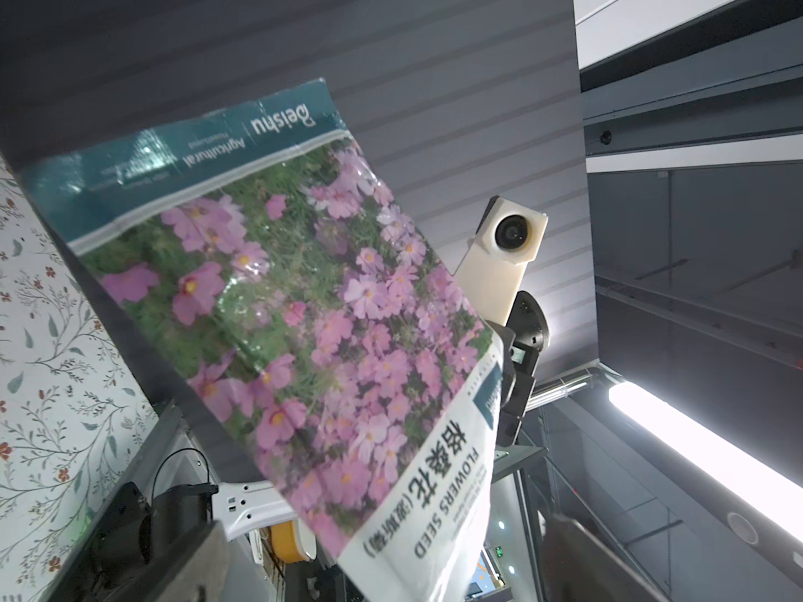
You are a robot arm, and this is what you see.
end effector lateral offset to the seed bag at (231,218) ... 4.6 centimetres to the left.
the seed bag at (231,218) camera distance ... 11.5 centimetres.
